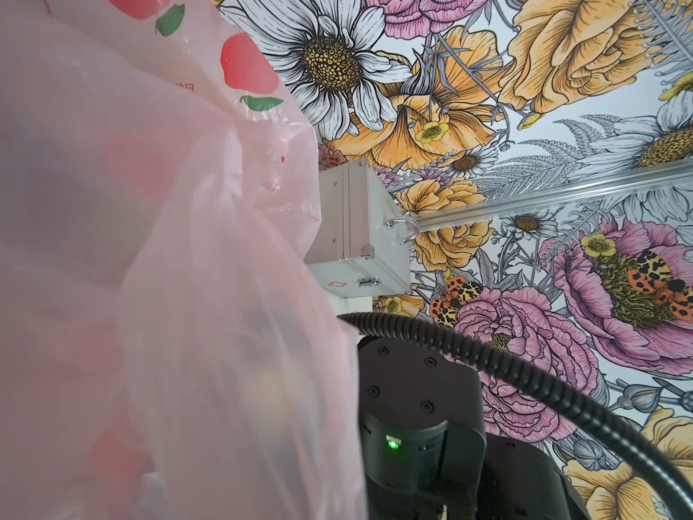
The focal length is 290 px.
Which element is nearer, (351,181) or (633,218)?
(351,181)

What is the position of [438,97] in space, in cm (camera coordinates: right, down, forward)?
(16.7, -28.1, 54.5)

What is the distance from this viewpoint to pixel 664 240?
28.29 inches

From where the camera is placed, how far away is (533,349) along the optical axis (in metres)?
0.76

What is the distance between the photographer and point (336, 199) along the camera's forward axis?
1.549 feet

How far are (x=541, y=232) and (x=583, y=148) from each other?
21.1 cm

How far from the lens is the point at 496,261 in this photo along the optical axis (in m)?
0.85

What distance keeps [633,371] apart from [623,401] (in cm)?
6.2

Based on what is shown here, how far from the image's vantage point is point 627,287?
720 mm

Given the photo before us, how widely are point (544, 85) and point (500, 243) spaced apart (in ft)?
1.34

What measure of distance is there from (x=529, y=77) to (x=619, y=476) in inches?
28.94

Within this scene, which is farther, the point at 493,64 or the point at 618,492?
the point at 618,492

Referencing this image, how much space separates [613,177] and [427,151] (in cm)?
47.3

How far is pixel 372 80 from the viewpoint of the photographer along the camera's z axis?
508 mm

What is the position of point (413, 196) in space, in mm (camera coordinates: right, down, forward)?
(185, -170, 848)

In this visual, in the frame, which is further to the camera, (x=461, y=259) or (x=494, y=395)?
(x=461, y=259)

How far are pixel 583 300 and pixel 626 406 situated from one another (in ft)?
0.68

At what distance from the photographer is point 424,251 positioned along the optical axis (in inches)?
37.03

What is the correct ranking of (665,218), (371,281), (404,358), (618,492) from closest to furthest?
1. (404,358)
2. (371,281)
3. (618,492)
4. (665,218)

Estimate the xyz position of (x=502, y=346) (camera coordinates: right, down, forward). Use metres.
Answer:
(0.389, 0.204, 0.784)

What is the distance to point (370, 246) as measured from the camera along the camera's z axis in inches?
17.04

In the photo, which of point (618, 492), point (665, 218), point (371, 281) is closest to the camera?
point (371, 281)

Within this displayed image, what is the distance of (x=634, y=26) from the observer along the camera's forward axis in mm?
456
